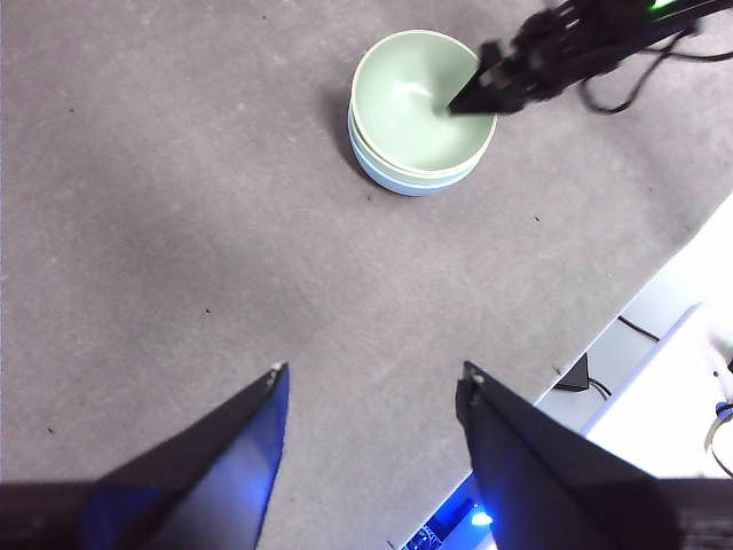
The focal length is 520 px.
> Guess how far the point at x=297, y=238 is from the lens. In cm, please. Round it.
It's roughly 50 cm from the lens.
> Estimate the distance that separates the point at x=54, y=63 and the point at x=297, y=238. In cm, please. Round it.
Estimated: 30 cm.
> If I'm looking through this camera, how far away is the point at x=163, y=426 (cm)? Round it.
42 cm, roughly.
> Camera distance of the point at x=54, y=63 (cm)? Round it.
Its depth is about 52 cm.
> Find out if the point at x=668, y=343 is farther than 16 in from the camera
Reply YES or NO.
YES
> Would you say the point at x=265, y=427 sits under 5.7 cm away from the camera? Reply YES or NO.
NO
